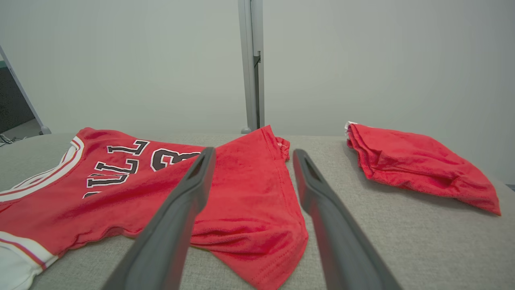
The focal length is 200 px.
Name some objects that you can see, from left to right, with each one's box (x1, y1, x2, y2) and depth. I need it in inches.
red basketball jersey: [0, 126, 307, 289], 10.0 in
red folded cloth: [347, 123, 501, 215], 9.5 in

